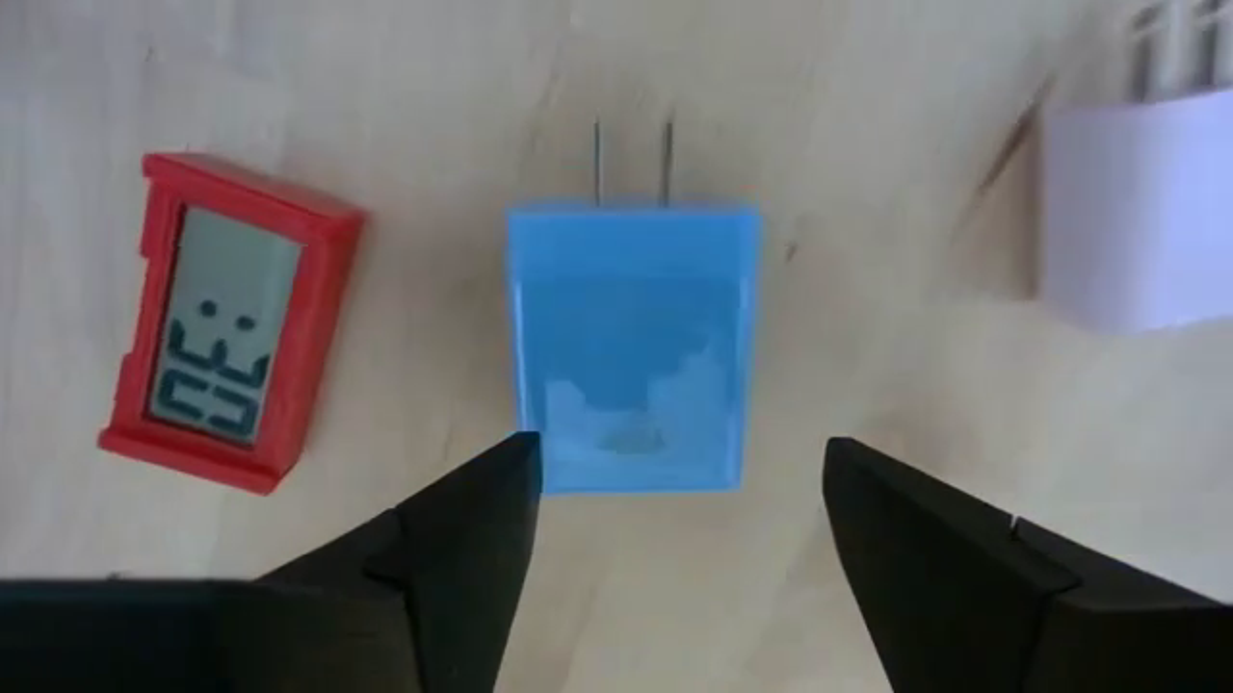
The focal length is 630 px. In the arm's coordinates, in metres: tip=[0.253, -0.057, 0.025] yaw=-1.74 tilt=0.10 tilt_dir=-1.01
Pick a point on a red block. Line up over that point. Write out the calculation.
Red block: at (228, 322)
Where the gripper would land: (671, 439)
Offset right in the image: about -0.086 m
Offset up in the image: about 0.021 m
Image right, in the arm's axes = (cos(yaw), sin(yaw)) = (cos(-1.74), sin(-1.74)) = (-0.168, -0.986)
Image up, in the arm's axes = (-sin(yaw), cos(yaw)) = (0.986, -0.168)
Move = offset right * image right + offset up * image up = -0.086 * (-0.168, -0.986) + 0.021 * (0.986, -0.168) = (0.035, 0.081) m
Goal = tip + move = (0.253, -0.057) + (0.035, 0.081) = (0.288, 0.024) m
Length of the move = sqrt(0.035^2 + 0.081^2) = 0.088 m
Lined up to begin with (within 0.02 m)? 0.088 >= 0.02, so no
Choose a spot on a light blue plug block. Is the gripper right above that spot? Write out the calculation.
Light blue plug block: at (632, 347)
Where the gripper would land: (671, 439)
Offset right in the image: about -0.007 m
Offset up in the image: about 0.018 m
Image right, in the arm's axes = (cos(yaw), sin(yaw)) = (cos(-1.74), sin(-1.74)) = (-0.168, -0.986)
Image up, in the arm's axes = (-sin(yaw), cos(yaw)) = (0.986, -0.168)
Move = offset right * image right + offset up * image up = -0.007 * (-0.168, -0.986) + 0.018 * (0.986, -0.168) = (0.019, 0.004) m
Goal = tip + move = (0.253, -0.057) + (0.019, 0.004) = (0.272, -0.053) m
Length of the move = sqrt(0.019^2 + 0.004^2) = 0.019 m
Lined up (within 0.02 m)? 0.019 < 0.02, so yes
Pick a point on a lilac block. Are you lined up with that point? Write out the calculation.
Lilac block: at (1141, 220)
Where the gripper would land: (671, 439)
Offset right in the image: about 0.089 m
Offset up in the image: about 0.039 m
Image right, in the arm's axes = (cos(yaw), sin(yaw)) = (cos(-1.74), sin(-1.74)) = (-0.168, -0.986)
Image up, in the arm's axes = (-sin(yaw), cos(yaw)) = (0.986, -0.168)
Move = offset right * image right + offset up * image up = 0.089 * (-0.168, -0.986) + 0.039 * (0.986, -0.168) = (0.024, -0.094) m
Goal = tip + move = (0.253, -0.057) + (0.024, -0.094) = (0.277, -0.151) m
Length of the move = sqrt(0.024^2 + (-0.094)^2) = 0.097 m
Lined up (within 0.02 m)? 0.097 >= 0.02, so no
